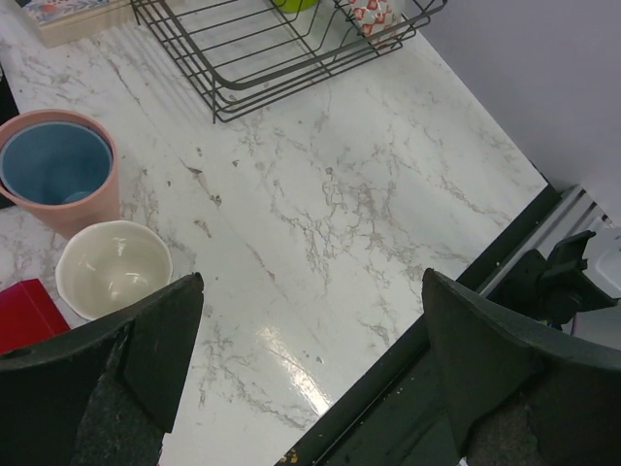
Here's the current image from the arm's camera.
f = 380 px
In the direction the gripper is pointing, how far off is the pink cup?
12.2 cm.
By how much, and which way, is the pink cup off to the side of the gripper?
Left by 19.9 cm.
